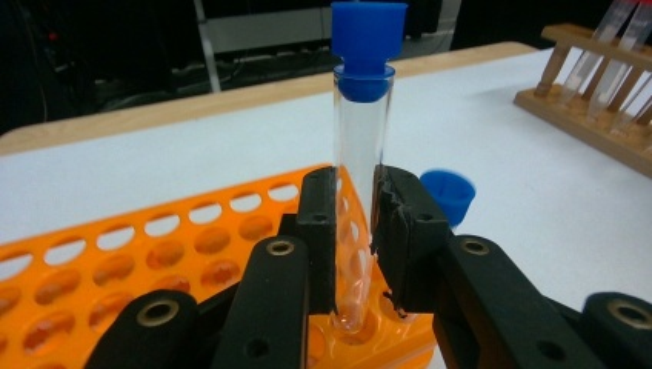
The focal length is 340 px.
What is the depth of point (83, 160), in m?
0.30
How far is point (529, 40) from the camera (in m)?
1.12
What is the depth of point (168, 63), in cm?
144.2
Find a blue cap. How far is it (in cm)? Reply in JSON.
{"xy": [449, 188], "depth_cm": 8.6}
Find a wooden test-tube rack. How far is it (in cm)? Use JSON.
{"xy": [623, 142], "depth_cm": 30.6}
